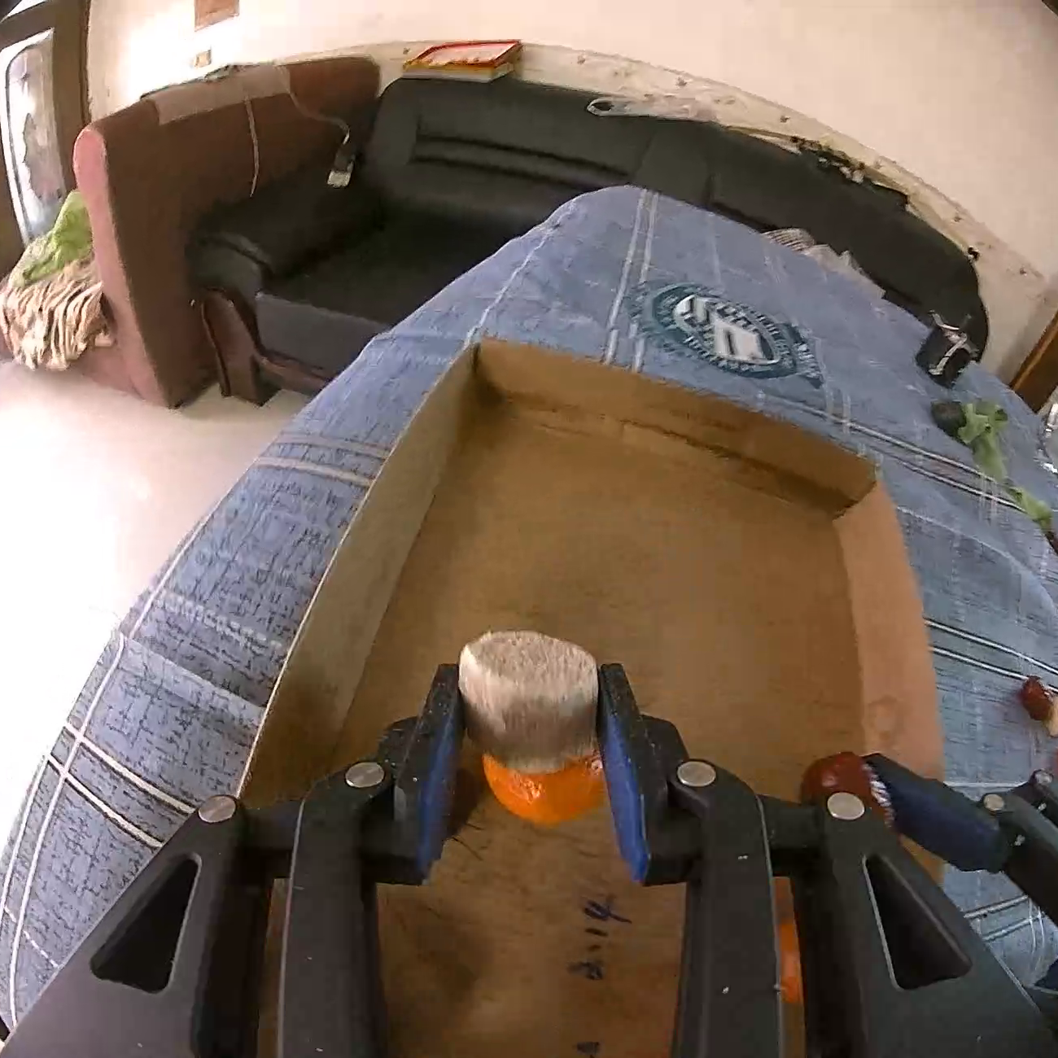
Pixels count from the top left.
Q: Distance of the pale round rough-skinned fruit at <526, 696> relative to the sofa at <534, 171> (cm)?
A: 134.6 cm
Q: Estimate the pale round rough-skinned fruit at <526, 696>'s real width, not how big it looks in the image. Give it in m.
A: 0.028 m
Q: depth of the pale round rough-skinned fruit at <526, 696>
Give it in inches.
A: 3.9 in
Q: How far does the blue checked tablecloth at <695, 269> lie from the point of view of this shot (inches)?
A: 14.7 in
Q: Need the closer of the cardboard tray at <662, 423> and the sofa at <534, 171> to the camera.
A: the cardboard tray
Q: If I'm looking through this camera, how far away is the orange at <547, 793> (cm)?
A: 11.1 cm
